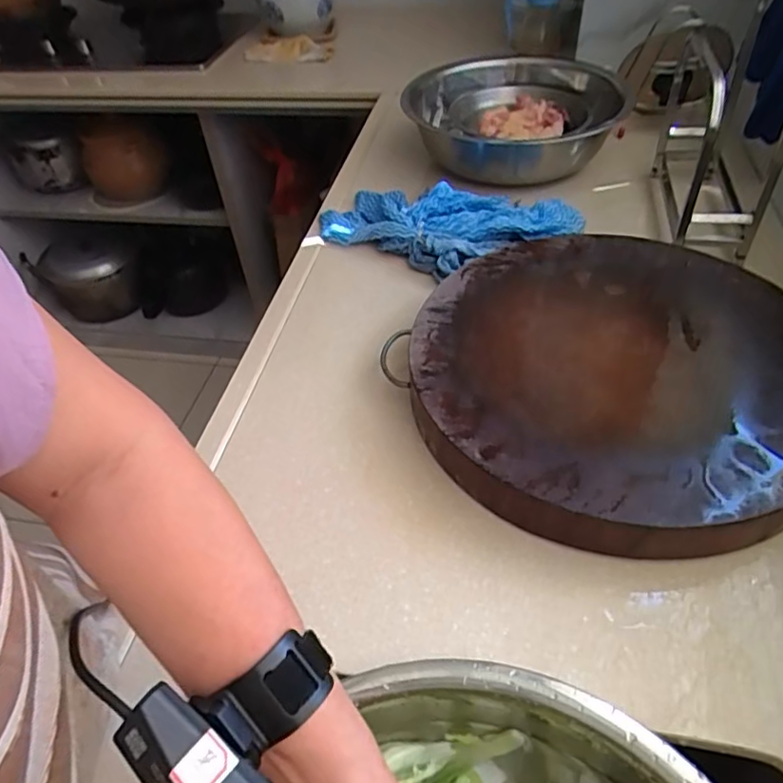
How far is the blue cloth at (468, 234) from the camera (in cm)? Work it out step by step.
Edge pixels: (322, 239), (580, 212)
Real size: about 32.1 cm
Size in pixels = sqrt((580 - 322)^2 + (239 - 212)^2) = 259 px
Focal length: about 580 px
Distance from the camera = focal length * real size / size in pixels = 580 * 32.1 / 259 = 71.9 cm
